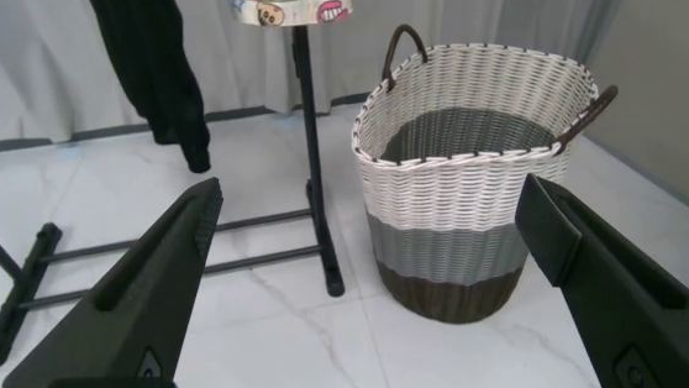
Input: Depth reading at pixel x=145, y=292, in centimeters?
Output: It's roughly 11.5 cm from the lens.
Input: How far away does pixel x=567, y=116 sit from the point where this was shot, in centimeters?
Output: 80.2 cm or so.
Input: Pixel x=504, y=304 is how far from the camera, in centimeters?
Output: Somewhere near 85.7 cm.
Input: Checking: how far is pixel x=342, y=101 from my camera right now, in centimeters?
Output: Approximately 162.7 cm.
